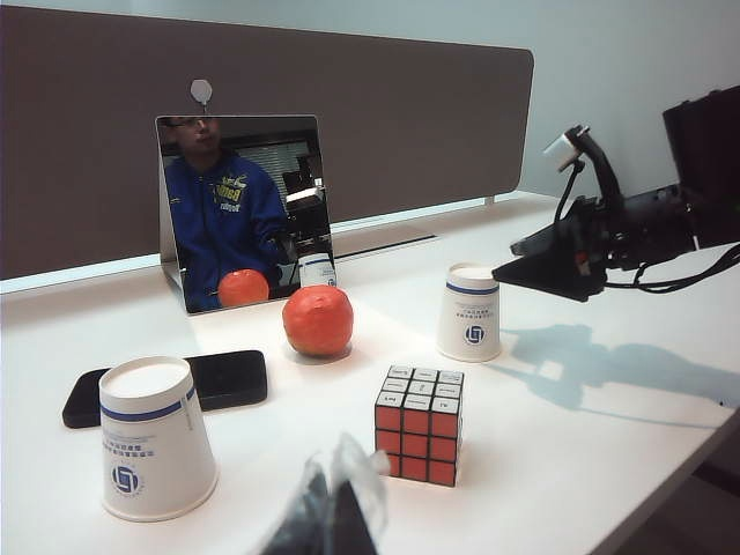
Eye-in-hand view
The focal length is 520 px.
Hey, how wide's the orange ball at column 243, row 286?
4.4 cm.
